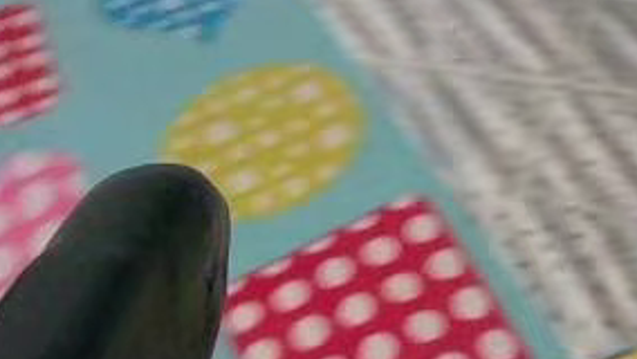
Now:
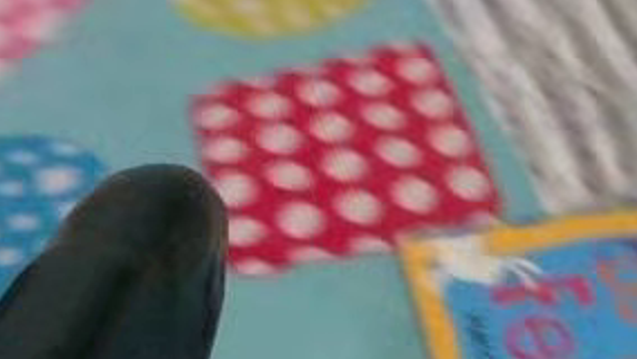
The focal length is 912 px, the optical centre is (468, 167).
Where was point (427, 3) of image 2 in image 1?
[413, 145]
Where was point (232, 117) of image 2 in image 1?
[257, 316]
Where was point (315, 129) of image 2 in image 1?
[339, 313]
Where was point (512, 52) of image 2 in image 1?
[505, 186]
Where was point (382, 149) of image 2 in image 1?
[407, 324]
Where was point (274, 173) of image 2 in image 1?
out of view
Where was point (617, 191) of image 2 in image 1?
[636, 327]
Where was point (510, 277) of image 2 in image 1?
out of view
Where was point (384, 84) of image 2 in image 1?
[393, 248]
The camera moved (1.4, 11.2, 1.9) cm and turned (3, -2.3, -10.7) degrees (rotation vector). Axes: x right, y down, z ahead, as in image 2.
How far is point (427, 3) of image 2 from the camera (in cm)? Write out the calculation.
Same point in image 1: (413, 145)
Lens distortion: small
Without the rotation = (413, 145) rotated by (-3, 2.3, 10.7) degrees = (450, 186)
Disparity in y = 186 - 3 = 183 px
Pixels from centre = 186 - 167 = 19 px
Depth = (focal length * move down - pixels from centre * move ahead) / disparity = (912 * 11.2 - 19 * 1.9) / 183 = (10214.4 - 36.1) / 183 = 10178.3 / 183 = 55.6 cm
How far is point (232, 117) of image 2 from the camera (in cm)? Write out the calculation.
Same point in image 1: (257, 316)
Lens distortion: small
Without the rotation = (257, 316) rotated by (-3, 2.3, 10.7) degrees = (265, 325)
Disparity in y = 325 - 117 = 208 px
Pixels from centre = 325 - 167 = 158 px
Depth = (focal length * move down - pixels from centre * move ahead) / disparity = (912 * 11.2 - 158 * 1.9) / 208 = (10214.4 - 300.2) / 208 = 9914.2 / 208 = 47.7 cm
